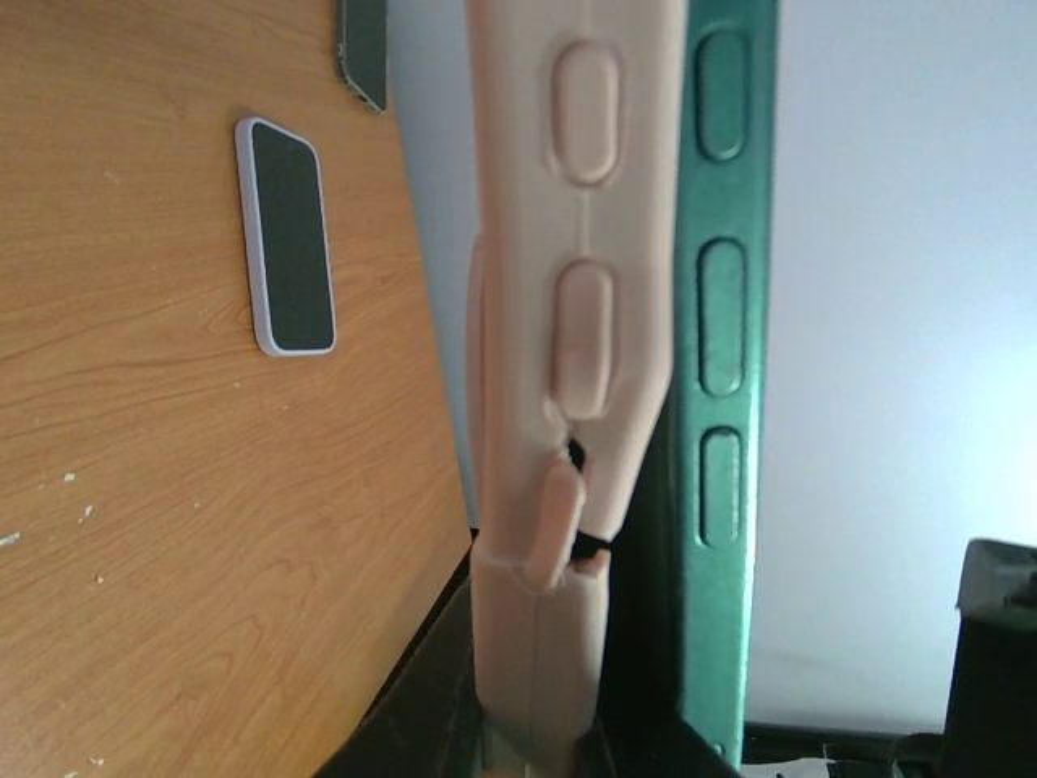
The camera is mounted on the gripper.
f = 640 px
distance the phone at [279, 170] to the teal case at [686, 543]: 0.426 metres
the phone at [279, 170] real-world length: 0.152 metres
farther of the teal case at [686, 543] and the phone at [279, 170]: The phone
